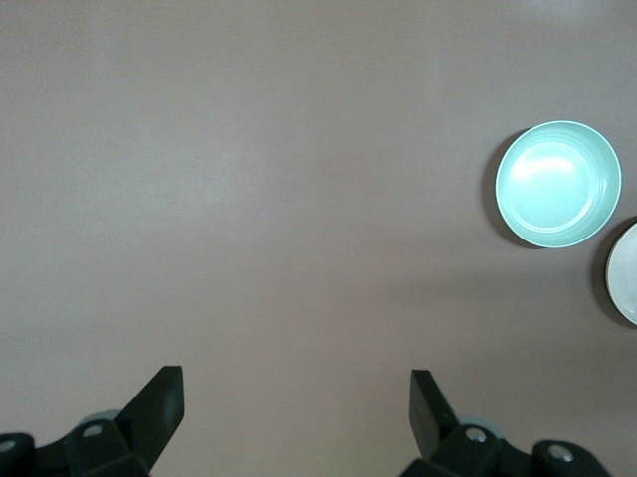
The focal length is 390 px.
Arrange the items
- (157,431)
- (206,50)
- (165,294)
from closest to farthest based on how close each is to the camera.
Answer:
(157,431) → (206,50) → (165,294)

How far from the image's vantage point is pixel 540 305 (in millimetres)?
649

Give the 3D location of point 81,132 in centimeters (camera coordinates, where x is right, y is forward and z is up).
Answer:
(-38.9, 61.8, 17.8)

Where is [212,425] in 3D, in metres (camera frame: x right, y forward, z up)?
(-0.191, 0.671, -0.321)

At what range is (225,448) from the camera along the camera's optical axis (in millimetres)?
675

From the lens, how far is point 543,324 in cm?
65.2

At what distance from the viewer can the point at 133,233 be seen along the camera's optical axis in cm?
63.5

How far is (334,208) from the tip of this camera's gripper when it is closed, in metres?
0.483

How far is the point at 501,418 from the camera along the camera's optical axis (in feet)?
2.193

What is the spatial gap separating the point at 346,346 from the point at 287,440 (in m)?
0.201

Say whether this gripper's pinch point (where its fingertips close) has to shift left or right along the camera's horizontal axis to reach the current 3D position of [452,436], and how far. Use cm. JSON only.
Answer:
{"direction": "right", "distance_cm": 4.6}

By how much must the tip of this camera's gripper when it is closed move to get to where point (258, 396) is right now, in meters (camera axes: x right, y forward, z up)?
(-0.099, 0.501, -0.203)

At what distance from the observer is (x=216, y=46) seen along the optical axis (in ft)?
1.983

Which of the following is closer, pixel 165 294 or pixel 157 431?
pixel 157 431

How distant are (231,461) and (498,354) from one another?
50.2 cm

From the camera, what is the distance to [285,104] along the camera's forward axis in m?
0.614

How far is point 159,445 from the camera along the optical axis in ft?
0.427

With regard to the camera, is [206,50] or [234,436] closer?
[206,50]

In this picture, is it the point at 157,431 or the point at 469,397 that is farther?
the point at 469,397

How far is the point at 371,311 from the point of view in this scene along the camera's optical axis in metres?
0.649

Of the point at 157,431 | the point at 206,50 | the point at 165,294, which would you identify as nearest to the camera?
the point at 157,431

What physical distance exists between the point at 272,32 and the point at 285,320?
465 mm

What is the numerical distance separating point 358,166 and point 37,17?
1.818 ft

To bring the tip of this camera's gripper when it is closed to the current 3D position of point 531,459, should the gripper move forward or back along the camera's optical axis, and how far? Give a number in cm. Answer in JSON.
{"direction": "back", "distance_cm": 6.5}

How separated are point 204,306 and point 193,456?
27.4cm

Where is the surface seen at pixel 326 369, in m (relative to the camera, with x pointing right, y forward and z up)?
(0.009, 0.660, -0.217)

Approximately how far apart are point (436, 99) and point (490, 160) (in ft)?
0.431
